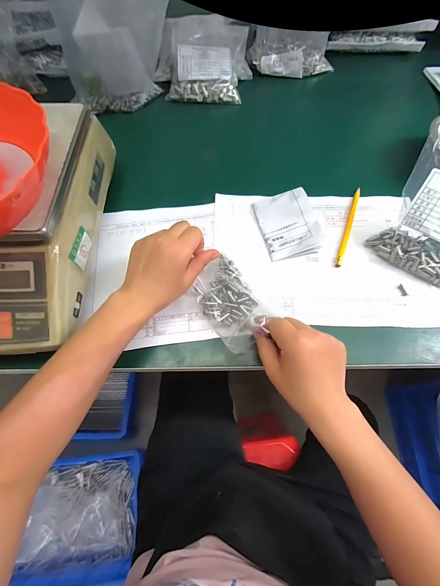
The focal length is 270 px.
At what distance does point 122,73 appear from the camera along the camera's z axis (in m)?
0.457

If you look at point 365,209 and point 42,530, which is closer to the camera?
point 365,209

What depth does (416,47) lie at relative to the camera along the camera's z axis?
0.533 metres

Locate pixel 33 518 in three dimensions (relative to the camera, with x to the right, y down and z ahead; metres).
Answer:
(-0.503, 0.608, 0.737)

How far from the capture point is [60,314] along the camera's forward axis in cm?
28.9

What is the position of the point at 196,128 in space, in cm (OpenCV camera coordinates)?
(-4.7, -32.6, 54.1)

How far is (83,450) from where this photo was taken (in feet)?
2.828

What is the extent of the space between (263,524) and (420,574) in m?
0.142

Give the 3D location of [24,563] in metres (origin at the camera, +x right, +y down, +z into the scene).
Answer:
(-0.505, 0.699, 0.705)

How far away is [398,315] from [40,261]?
41.4 cm

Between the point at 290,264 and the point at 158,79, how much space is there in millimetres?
447

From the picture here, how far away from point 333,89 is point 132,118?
40.7cm

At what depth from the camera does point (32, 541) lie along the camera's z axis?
2.340ft

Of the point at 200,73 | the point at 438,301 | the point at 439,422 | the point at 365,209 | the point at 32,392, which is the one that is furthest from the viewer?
the point at 439,422

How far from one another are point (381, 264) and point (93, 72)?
543mm

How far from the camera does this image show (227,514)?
30.9 cm

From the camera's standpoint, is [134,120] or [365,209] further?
[134,120]

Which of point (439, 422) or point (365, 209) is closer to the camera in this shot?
point (365, 209)

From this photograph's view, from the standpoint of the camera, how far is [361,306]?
0.344m

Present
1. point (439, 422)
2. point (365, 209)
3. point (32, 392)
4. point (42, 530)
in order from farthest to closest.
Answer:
point (42, 530), point (439, 422), point (365, 209), point (32, 392)

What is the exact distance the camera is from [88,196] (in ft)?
1.140

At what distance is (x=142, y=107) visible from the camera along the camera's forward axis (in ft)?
1.675

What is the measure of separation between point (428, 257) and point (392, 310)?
0.282 feet
